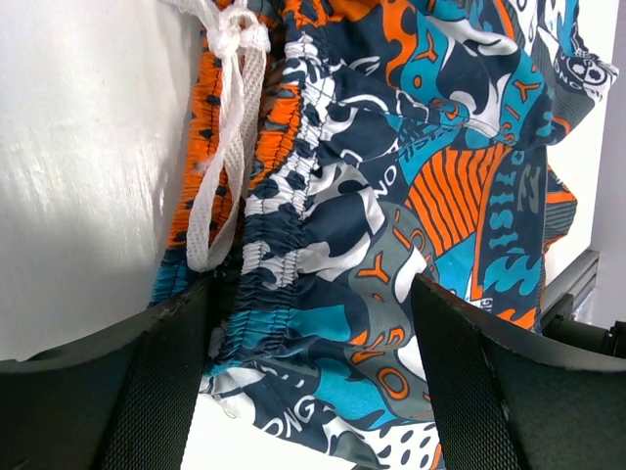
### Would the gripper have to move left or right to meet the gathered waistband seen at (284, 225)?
Left

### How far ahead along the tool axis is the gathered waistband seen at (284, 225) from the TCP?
0.014 m

